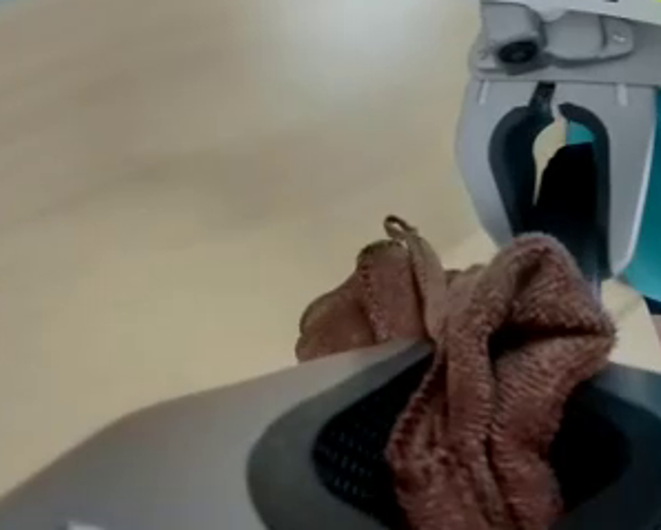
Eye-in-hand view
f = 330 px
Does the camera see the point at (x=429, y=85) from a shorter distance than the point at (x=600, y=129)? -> no
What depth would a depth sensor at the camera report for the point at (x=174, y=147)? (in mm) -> It's about 313 mm away.
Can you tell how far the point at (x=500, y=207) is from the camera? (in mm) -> Depth: 163 mm.
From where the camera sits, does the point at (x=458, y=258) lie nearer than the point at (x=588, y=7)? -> no
